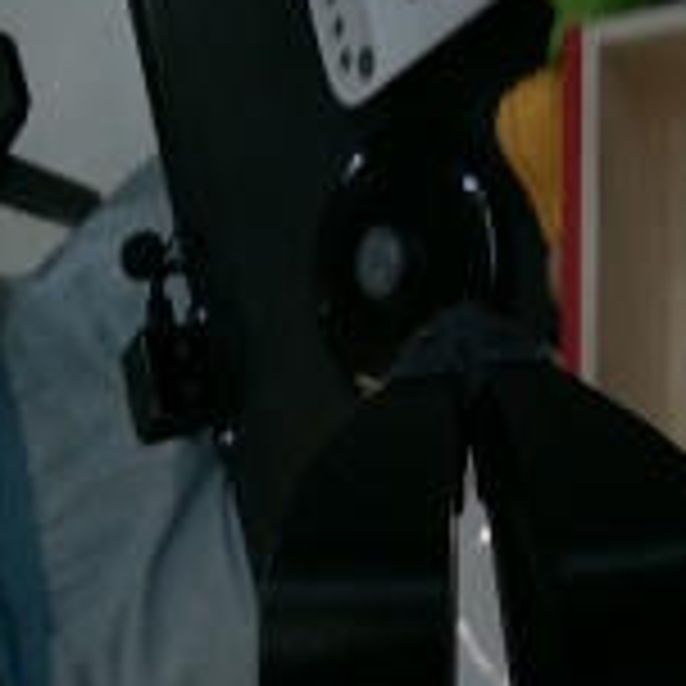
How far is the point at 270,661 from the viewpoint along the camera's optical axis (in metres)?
0.074

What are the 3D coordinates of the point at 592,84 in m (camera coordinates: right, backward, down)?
(0.081, -0.221, -0.063)

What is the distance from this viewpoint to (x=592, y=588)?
0.230 feet

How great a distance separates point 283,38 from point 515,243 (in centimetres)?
17.9

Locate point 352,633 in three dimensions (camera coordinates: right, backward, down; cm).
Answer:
(0.1, -7.3, 2.1)

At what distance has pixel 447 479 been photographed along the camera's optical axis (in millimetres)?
86

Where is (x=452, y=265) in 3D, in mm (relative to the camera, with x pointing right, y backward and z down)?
(52, -336, -28)

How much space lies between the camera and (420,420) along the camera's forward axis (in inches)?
3.89

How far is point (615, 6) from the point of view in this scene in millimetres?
287

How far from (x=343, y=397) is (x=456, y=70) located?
141mm

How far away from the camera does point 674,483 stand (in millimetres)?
78

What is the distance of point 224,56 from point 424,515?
1.328ft

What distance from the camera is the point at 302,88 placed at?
1.341 feet

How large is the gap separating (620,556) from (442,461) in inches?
0.97

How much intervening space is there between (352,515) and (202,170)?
0.396 m

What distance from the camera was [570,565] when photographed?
0.234 feet

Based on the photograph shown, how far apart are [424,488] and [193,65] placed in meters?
0.421

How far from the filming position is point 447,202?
13.39 inches
